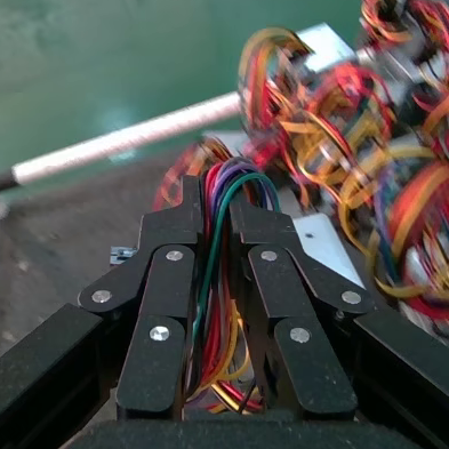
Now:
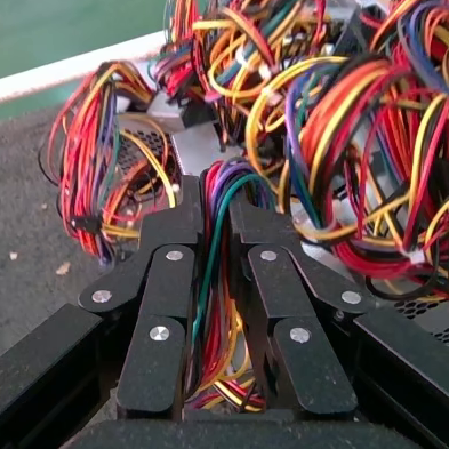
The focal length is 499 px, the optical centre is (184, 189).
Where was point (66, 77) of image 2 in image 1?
[144, 137]
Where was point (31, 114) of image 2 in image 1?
[114, 171]
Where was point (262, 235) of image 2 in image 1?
on the gripper
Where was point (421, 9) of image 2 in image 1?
out of view
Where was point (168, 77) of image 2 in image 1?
[255, 155]
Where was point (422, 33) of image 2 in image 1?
out of view
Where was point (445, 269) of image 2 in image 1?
out of view
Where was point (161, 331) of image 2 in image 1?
on the gripper
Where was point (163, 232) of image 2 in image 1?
on the gripper
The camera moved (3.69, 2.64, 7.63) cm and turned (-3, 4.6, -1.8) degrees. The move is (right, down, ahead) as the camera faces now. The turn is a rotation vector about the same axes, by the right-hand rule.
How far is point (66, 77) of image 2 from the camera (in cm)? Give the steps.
Match in image 1: (144, 137)
Lens distortion: small
With the camera's turn undone = (144, 137) rotated by (3, -4.6, 1.8) degrees = (105, 108)
Parallax in x = 105 - 66 = 39 px
Pixels from centre = 105 - 184 = -79 px
Depth = (focal length * move right - pixels from centre * move ahead) / parallax = (499 * 3.69 - (-79) * 7.63) / 39 = (1841.31 - (-602.77)) / 39 = 2444.08 / 39 = 62.7 cm
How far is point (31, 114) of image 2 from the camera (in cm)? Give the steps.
Match in image 1: (114, 171)
Lens distortion: small
With the camera's turn undone = (114, 171) rotated by (3, -4.6, 1.8) degrees = (73, 141)
Parallax in x = 73 - 31 = 42 px
Pixels from centre = 73 - 184 = -111 px
Depth = (focal length * move right - pixels from centre * move ahead) / parallax = (499 * 3.69 - (-111) * 7.63) / 42 = (1841.31 - (-846.93)) / 42 = 2688.24 / 42 = 64.0 cm
